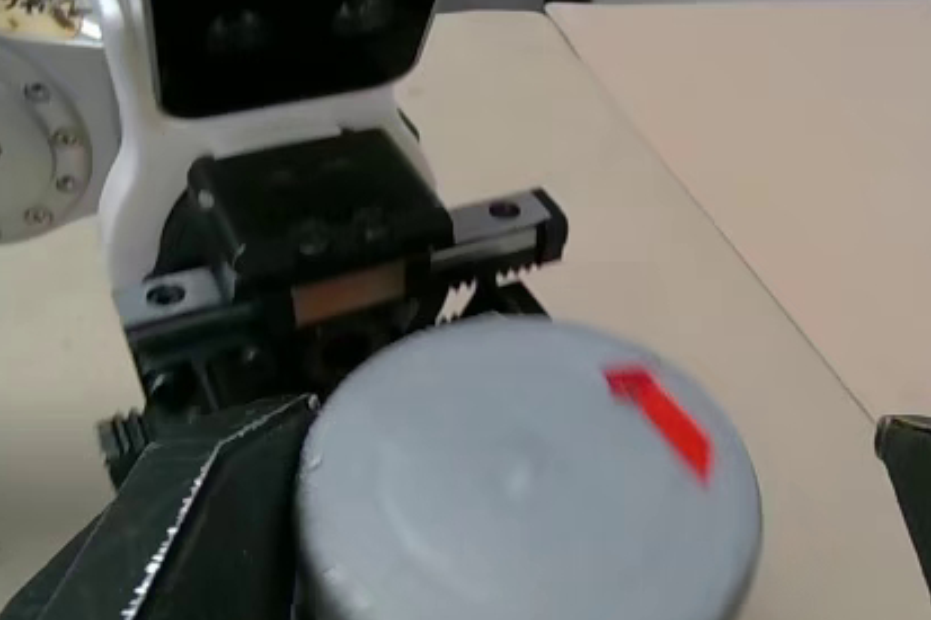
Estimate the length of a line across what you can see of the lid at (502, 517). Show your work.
True size ≈ 4.6 cm
Endpoints: (298, 517), (758, 517)
Size in the image = 758 - 298 = 460 px
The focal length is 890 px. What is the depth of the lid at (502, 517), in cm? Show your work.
Distance from the camera = focal length · true size / size in the image = 890 · 4.6 / 460 = 8.9 cm
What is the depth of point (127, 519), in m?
0.07
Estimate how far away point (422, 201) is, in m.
0.15
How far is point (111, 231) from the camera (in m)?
0.16
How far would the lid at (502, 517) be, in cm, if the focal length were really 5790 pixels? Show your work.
Distance from the camera = focal length · true size / size in the image = 5790 · 4.6 / 460 = 57.9 cm
